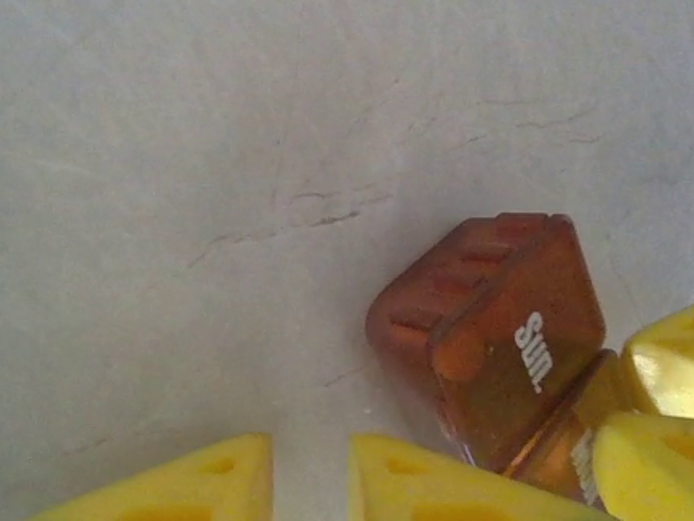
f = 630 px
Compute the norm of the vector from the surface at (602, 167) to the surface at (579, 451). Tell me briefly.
I get 7 centimeters.
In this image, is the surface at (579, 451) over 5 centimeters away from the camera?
yes
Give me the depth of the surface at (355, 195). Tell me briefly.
It's about 11 centimeters away.
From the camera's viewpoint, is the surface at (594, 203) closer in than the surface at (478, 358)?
no
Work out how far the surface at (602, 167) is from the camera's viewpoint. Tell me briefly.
It's 15 centimeters away.
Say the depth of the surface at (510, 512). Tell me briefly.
Close to 7 centimeters.
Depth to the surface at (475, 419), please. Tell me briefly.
The depth is 10 centimeters.
